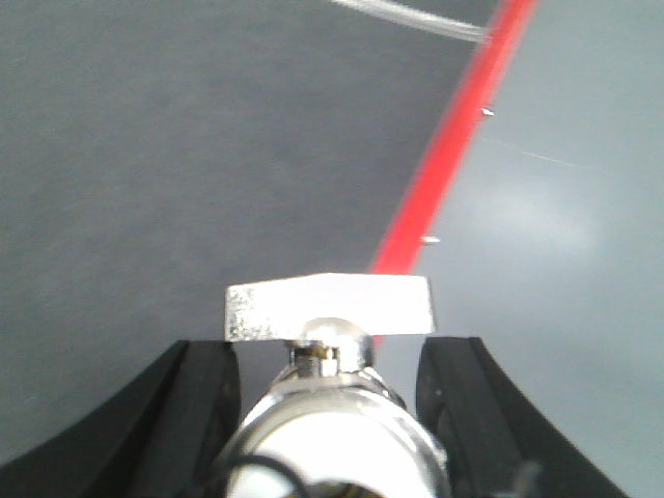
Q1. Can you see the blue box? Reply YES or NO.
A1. NO

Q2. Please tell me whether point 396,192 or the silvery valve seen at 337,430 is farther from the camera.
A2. point 396,192

